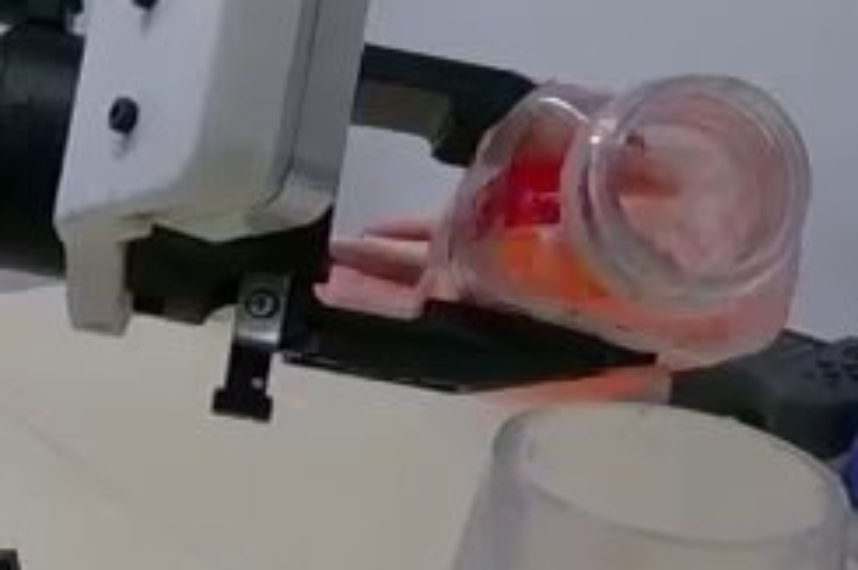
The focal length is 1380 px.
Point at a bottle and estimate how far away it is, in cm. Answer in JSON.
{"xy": [632, 218], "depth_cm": 22.7}
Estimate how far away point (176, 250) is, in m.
0.250
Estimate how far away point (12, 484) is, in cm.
58.8
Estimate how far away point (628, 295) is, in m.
0.232
